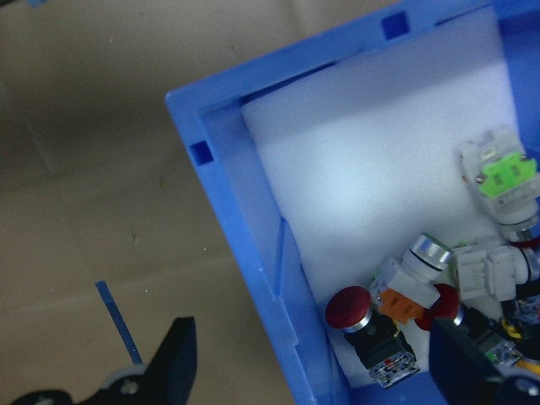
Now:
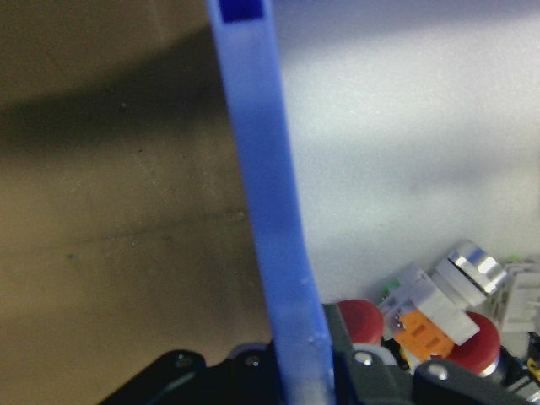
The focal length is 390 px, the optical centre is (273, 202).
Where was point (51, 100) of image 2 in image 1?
out of view
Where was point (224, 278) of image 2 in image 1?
out of view
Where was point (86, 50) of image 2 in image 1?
out of view
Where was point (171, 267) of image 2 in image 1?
out of view
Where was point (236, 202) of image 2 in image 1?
out of view
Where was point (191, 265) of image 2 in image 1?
out of view
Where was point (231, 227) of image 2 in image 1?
out of view
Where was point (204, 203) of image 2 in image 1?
out of view
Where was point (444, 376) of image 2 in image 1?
on the gripper
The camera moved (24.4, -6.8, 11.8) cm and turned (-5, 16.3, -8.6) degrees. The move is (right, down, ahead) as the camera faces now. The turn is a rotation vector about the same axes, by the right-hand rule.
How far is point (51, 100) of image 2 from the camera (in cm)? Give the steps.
Match in image 1: out of view, so can't triangulate
Estimated depth ≈ 19.7 cm
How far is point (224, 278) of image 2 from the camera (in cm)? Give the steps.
Match in image 1: out of view, so can't triangulate
Estimated depth ≈ 25.0 cm
